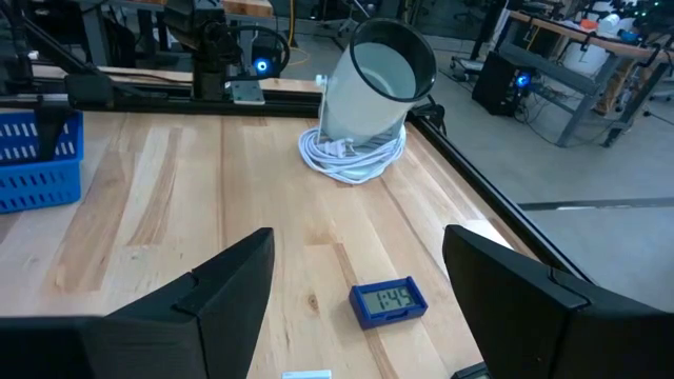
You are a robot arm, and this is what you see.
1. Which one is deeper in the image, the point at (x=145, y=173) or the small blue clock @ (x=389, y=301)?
The point at (x=145, y=173)
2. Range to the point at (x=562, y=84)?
2.981 m
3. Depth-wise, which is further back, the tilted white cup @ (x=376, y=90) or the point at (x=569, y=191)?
The point at (x=569, y=191)
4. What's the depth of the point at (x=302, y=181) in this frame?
0.446 m
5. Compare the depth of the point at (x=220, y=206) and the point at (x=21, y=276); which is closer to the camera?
The point at (x=21, y=276)
